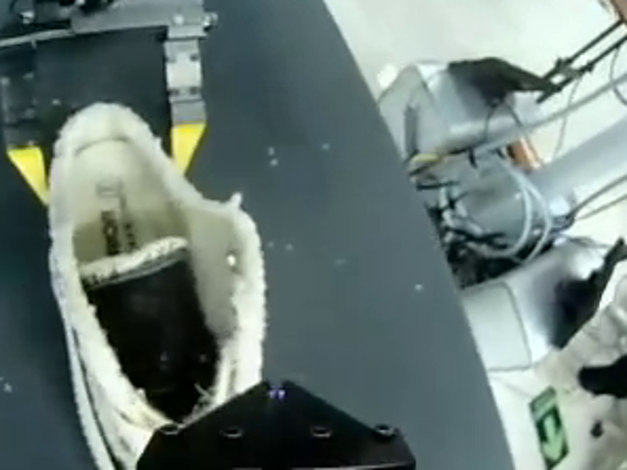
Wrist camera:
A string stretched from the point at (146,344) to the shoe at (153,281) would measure 3 centimeters.
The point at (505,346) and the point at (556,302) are 18 centimeters apart.
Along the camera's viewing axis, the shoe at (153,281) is 20 centimeters out.
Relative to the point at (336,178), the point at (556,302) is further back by 64 centimeters.
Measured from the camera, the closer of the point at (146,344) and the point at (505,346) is the point at (146,344).
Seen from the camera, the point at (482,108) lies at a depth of 109 centimeters.
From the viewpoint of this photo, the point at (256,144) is 31 centimeters away.
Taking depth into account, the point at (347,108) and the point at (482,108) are 87 centimeters apart.
